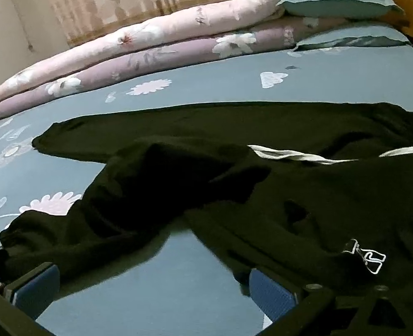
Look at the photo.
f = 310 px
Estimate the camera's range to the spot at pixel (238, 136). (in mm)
488mm
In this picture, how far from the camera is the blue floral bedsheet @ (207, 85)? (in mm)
798mm
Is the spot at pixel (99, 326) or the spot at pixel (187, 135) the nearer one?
the spot at pixel (99, 326)
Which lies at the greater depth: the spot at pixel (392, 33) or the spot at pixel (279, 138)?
the spot at pixel (392, 33)
